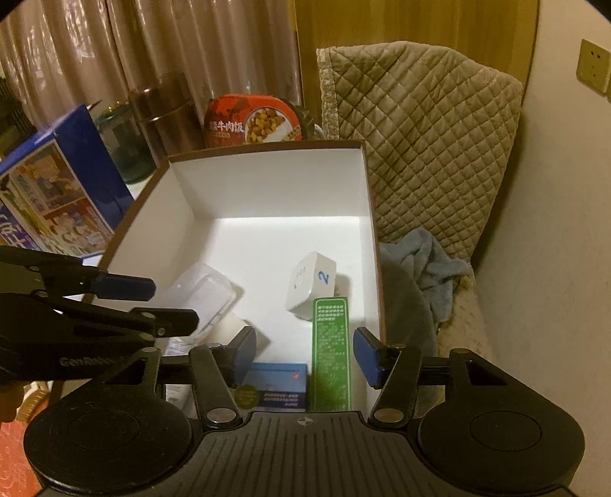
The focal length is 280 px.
whats closer to the camera the adapter seen at x=311, y=281 or the green carton seen at x=330, y=344
=> The green carton
Compared with the grey-blue cloth seen at x=424, y=268, is the quilted cover seen at x=420, y=134 closer to the camera? (Y/N)
=> Y
In this picture, how far from the camera is the blue box seen at x=279, y=386, in inches? Round it.
=> 8 inches
distance from camera to point x=410, y=86, in inches? Round it.
=> 16 inches
Estimate how far from the lens point x=413, y=311 is. Answer in inches. Round it.
=> 19 inches
Depth estimate for point x=387, y=357, please. Answer in inches. Round it.
=> 4 inches
Could you estimate how far point x=141, y=408 is from the camera, in inches? Round it.
=> 2 inches
